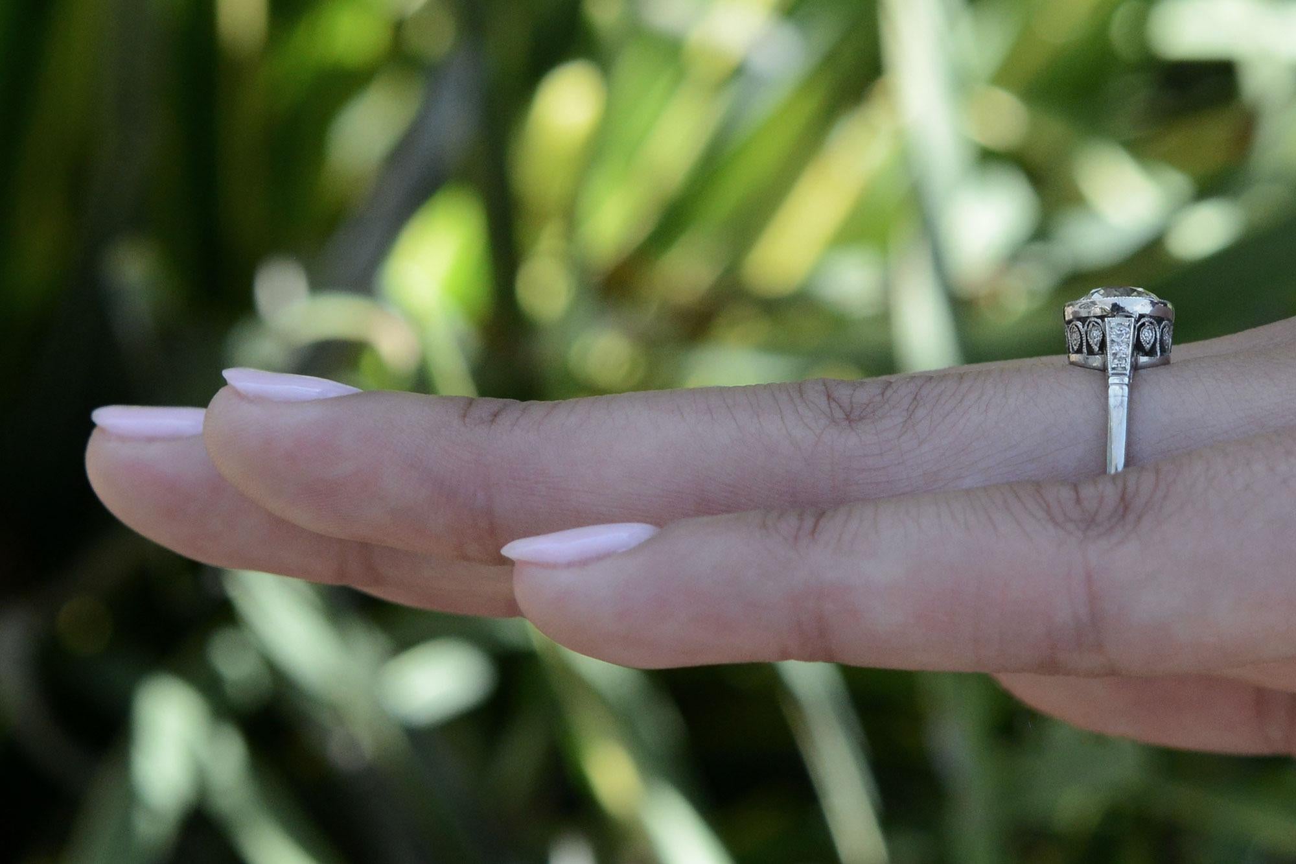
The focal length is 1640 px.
Estimate the distance between the camera and the diamond ring at (1118, 348). Reply in plain English.
That's 14.8 cm.
Estimate the distance between the camera and the old cut diamond at (1120, 293). Reply in plain English.
That's 14.9 cm.
Estimate the distance between the camera and pixel (116, 455). Reply in plain English.
That's 14.9 cm.
Estimate the distance between the camera and pixel (299, 468). Reply in plain English.
That's 13.7 cm.
Estimate the distance between the camera and pixel (648, 609). Reply in plain English.
That's 12.8 cm.
